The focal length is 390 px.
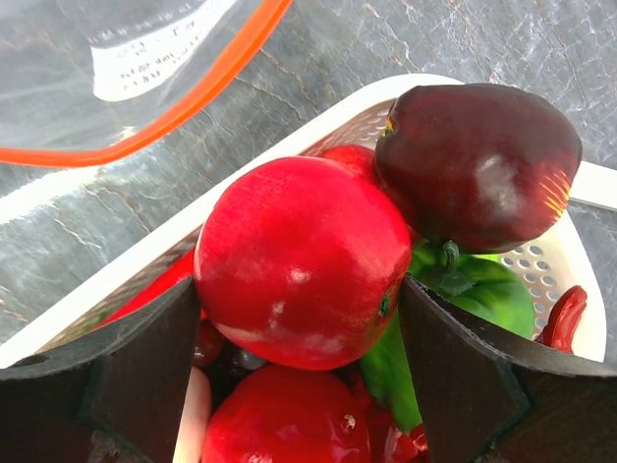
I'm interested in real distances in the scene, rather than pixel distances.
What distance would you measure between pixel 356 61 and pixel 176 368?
234 millimetres

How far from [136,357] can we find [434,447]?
0.280 feet

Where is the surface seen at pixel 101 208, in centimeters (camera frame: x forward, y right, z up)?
(23.6, -12.8, 1.4)

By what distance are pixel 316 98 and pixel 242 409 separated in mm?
198

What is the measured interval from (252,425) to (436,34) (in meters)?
0.283

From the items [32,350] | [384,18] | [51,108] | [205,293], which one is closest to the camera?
[205,293]

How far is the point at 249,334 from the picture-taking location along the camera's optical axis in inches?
5.00

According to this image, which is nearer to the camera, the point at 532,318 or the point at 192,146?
the point at 532,318

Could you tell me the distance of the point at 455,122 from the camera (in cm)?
15.0

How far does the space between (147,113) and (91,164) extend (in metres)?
0.046

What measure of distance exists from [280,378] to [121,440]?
0.097 meters

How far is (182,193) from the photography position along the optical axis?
0.247 metres

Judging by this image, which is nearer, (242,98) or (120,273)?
(120,273)

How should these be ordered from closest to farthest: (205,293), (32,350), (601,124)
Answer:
(205,293) < (32,350) < (601,124)

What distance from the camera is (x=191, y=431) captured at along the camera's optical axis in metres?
0.169

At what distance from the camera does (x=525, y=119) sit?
0.149 metres

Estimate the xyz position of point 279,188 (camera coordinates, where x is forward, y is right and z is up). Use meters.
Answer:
(0.127, -0.010, 0.014)

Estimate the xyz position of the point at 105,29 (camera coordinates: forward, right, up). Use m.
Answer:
(0.227, -0.122, 0.121)

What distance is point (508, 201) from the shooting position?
0.481 ft

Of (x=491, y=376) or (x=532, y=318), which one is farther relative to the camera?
(x=532, y=318)

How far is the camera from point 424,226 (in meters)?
0.174

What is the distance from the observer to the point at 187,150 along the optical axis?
246 mm

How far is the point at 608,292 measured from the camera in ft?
1.149
